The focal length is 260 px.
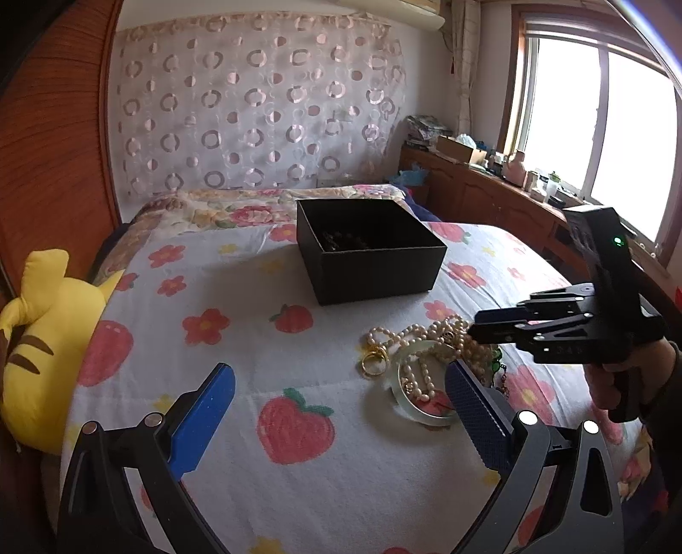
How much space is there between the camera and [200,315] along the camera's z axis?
0.214 meters

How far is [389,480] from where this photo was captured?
12.4 cm

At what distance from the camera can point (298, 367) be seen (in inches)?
7.35

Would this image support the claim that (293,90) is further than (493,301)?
Yes

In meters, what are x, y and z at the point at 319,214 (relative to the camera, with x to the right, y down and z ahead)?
(-0.025, -0.092, 0.309)

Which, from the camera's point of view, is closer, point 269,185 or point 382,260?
point 382,260

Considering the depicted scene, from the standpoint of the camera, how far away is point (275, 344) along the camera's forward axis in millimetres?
201

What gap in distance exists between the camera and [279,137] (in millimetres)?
1702

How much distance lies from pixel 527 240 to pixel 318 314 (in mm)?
1447

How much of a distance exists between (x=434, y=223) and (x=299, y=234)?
0.259 meters

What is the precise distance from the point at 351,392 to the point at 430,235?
18.0 centimetres

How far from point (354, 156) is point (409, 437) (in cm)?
217.1

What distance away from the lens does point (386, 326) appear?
0.753ft

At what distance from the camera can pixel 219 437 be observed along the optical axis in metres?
0.134

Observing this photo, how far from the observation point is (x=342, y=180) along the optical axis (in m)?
2.069

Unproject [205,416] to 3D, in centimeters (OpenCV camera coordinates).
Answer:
(-4.9, 4.5, 7.7)

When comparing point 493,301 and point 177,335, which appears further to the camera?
point 493,301
